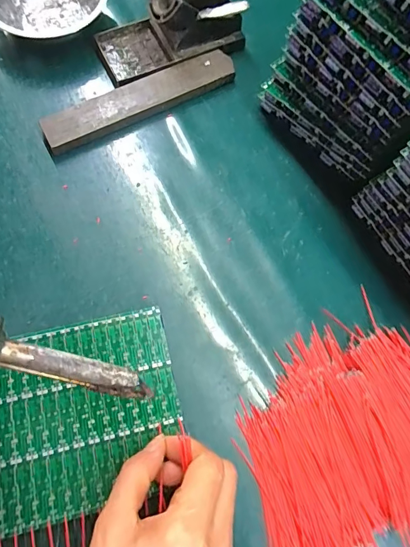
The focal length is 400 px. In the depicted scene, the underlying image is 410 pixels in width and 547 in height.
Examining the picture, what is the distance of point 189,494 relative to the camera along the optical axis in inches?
9.62

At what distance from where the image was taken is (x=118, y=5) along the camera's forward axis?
1.405ft

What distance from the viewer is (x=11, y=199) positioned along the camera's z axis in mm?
350

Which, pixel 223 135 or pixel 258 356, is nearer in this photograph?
pixel 258 356

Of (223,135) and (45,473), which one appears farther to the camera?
(223,135)

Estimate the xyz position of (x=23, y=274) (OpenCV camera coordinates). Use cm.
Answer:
(-15.4, -0.3, 33.4)

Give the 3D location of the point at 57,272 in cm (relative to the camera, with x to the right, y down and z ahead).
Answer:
(-12.7, -0.5, 34.0)

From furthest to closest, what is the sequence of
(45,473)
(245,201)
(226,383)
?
(245,201) → (226,383) → (45,473)

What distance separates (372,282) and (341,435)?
13.2 cm

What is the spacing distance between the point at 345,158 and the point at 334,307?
0.443ft

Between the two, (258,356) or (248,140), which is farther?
(248,140)

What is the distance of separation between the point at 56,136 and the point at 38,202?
6.4 cm

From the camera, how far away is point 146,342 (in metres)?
0.321

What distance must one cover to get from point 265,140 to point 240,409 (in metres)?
0.249

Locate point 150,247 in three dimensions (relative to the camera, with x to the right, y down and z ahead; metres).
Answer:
(-0.050, -0.027, 0.355)

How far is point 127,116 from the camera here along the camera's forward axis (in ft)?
1.218

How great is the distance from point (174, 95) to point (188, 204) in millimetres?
113

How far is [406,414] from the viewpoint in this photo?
32.0 cm

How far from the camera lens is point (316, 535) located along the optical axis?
1.003 feet

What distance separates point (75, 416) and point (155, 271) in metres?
0.126

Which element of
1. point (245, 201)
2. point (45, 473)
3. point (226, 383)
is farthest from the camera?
point (245, 201)

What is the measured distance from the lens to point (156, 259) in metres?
0.352

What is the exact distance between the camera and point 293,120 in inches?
14.63
